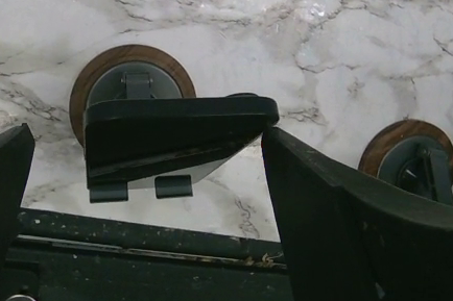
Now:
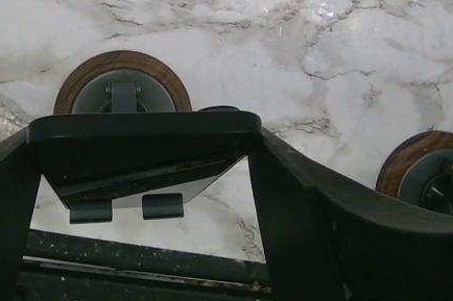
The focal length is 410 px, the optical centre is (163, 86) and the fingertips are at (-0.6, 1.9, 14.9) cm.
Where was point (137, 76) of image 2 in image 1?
[148, 68]
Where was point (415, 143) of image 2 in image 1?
[393, 130]
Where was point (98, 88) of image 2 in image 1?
[111, 79]
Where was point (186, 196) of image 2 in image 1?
[194, 178]
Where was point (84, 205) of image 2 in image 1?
[103, 186]
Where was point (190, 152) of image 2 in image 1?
[211, 136]
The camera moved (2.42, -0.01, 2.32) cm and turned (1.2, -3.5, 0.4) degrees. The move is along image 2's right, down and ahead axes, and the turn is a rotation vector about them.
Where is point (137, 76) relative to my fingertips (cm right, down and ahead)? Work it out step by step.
Match in image 1: (148, 68)
Lens distortion: small
Without the rotation = (148, 68) rotated by (-1.2, 3.5, -0.4) degrees = (173, 77)
Disparity in x = 173 - 137 = 36 px
Pixels from centre = 173 - 163 = 10 px
Depth = (focal length * move right - pixels from centre * move ahead) / disparity = (410 * 2.42 - 10 * 2.32) / 36 = (992.2 - 23.2) / 36 = 969 / 36 = 26.9 cm
Right of the camera = (x - centre x) * depth / focal length = (137 - 163) * 26.9 / 410 = -1.7 cm
Down from the camera = (y - centre y) * depth / focal length = (76 - 86) * 26.9 / 410 = -0.7 cm
Offset = (right, down, depth) - fingertips = (-1.7, -0.7, 26.9) - (-0.6, 1.9, 14.9) = (-1.1, -2.6, 12.0) cm
If I closed now, would that point be between the fingertips? no
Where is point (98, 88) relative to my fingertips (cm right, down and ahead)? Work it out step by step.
Match in image 1: (111, 79)
Lens distortion: small
Without the rotation = (111, 79) rotated by (-1.2, 3.5, -0.4) degrees = (136, 88)
Disparity in x = 136 - 98 = 38 px
Pixels from centre = 136 - 163 = -27 px
Depth = (focal length * move right - pixels from centre * move ahead) / disparity = (410 * 2.42 - (-27) * 2.32) / 38 = (992.2 - (-62.64)) / 38 = 1054.84 / 38 = 27.8 cm
Right of the camera = (x - centre x) * depth / focal length = (98 - 163) * 27.8 / 410 = -4.4 cm
Down from the camera = (y - centre y) * depth / focal length = (88 - 86) * 27.8 / 410 = 0.1 cm
Offset = (right, down, depth) - fingertips = (-4.4, 0.1, 27.8) - (-0.6, 1.9, 14.9) = (-3.8, -1.8, 12.9) cm
If I closed now, would that point be between the fingertips? no
